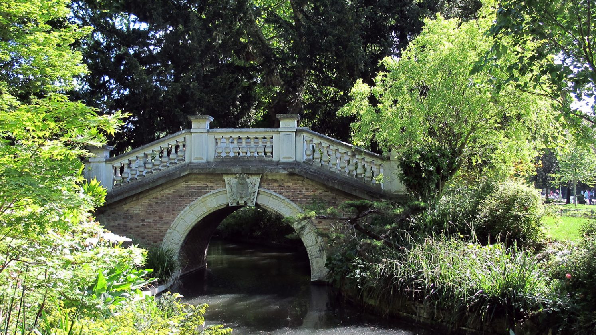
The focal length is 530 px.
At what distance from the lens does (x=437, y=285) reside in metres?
8.00

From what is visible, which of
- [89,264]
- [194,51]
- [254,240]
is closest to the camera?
[89,264]

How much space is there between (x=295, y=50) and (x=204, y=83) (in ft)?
9.92

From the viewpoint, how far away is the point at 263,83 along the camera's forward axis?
18001 mm

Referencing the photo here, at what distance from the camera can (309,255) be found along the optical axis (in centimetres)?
1141

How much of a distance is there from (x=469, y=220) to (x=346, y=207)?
7.26 ft

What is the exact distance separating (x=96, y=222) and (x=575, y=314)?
6.22 metres

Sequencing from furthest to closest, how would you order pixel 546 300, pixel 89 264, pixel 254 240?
pixel 254 240, pixel 546 300, pixel 89 264

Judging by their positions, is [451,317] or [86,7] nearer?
[451,317]

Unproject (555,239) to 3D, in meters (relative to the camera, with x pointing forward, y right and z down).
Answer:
(9.53, 4.54, 1.28)

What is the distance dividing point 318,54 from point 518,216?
28.7 feet

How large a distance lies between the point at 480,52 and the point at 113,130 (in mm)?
7645

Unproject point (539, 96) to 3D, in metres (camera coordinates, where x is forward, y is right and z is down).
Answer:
(9.53, 4.24, -1.25)

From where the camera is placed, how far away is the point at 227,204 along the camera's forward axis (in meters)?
11.6

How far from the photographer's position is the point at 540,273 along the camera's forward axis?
751cm

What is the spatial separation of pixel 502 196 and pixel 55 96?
7.58 metres

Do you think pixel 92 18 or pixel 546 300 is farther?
pixel 92 18

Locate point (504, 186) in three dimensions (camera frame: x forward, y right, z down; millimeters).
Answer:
(9479, 3633, 334)

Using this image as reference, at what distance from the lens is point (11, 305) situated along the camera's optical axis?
10.8 feet

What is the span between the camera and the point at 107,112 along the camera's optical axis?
15.4 m

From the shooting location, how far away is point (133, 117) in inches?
620

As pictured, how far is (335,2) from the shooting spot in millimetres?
15821

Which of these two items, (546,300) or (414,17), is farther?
(414,17)
